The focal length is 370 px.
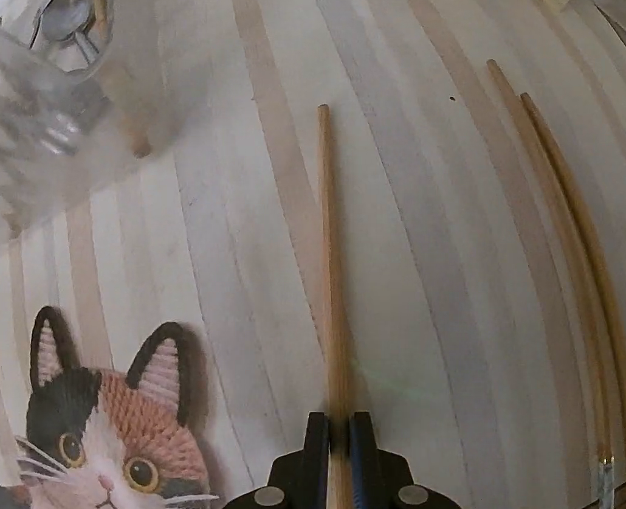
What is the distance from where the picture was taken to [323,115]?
132mm

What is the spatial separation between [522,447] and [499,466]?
10 millimetres

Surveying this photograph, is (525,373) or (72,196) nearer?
(525,373)

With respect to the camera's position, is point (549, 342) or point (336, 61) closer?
point (549, 342)

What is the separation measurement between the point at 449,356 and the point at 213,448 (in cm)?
8.2

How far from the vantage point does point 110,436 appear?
0.357ft

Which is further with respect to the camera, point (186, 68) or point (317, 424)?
point (186, 68)

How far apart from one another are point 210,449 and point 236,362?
3.1cm

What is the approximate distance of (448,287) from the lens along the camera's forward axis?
0.374 feet

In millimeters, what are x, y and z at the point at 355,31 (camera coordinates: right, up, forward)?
(17, 100, 144)

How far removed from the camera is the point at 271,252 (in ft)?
0.40

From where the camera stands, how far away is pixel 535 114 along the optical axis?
129 mm

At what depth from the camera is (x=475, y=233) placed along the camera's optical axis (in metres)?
0.12

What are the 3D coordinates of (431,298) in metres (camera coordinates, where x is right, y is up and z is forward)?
(0.038, -0.013, 0.113)

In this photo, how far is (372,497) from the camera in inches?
2.75

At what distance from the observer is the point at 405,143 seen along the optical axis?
0.13 metres

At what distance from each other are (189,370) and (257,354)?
24mm
